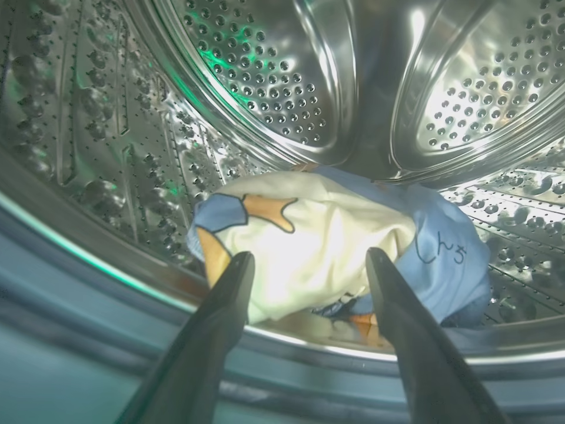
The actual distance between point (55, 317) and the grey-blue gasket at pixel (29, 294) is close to 1.2 centimeters.
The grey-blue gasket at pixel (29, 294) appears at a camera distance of 11.1 centimeters.
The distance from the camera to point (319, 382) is 12.6 centimeters.
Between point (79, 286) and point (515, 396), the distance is 18.3 centimeters.
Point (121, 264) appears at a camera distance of 13.4 centimeters.
